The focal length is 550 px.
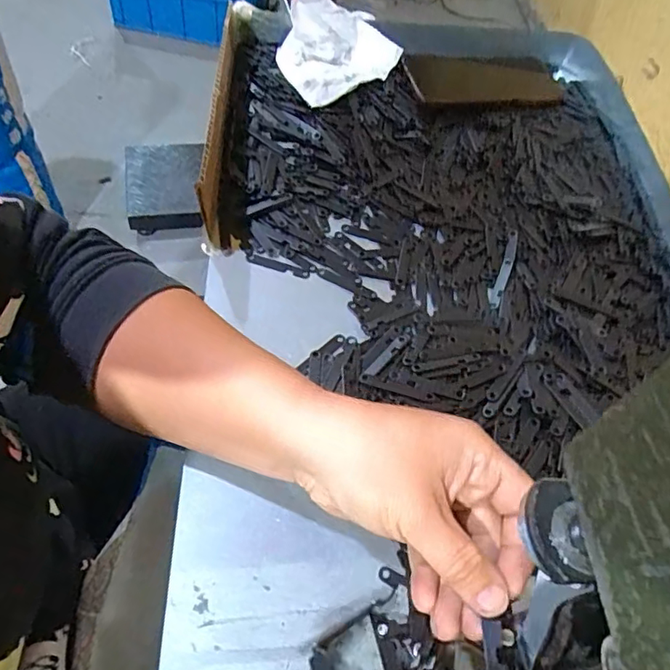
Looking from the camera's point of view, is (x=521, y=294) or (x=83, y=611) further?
(x=521, y=294)

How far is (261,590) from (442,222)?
32.6 cm

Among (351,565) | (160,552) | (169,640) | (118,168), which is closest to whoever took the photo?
(169,640)

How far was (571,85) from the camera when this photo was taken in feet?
1.990

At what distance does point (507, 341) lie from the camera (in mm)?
401

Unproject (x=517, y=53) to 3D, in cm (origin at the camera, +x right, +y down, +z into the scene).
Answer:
(21.1, -32.6, 63.2)

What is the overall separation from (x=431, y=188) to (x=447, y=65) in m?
0.205

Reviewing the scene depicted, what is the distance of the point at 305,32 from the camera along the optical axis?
0.538m

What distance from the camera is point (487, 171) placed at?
518 mm

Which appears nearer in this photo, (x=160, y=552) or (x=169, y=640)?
(x=169, y=640)

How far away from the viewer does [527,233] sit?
18.67 inches

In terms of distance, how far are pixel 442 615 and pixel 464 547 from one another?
3.6cm

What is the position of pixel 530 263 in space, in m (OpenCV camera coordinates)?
(0.165, -0.060, 0.460)

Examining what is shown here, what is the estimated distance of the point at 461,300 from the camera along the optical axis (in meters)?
0.431

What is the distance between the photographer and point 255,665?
0.284 metres

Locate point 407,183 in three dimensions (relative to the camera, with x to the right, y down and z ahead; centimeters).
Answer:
(6.6, -13.9, 50.0)

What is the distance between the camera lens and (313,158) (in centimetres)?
49.7

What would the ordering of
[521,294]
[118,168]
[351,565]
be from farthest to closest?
[118,168] → [521,294] → [351,565]

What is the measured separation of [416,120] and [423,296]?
21.0 cm

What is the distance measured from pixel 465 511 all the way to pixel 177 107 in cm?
187.5

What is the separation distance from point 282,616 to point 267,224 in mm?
290

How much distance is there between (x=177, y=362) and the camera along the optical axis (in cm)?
28.1

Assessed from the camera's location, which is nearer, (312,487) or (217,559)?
(312,487)
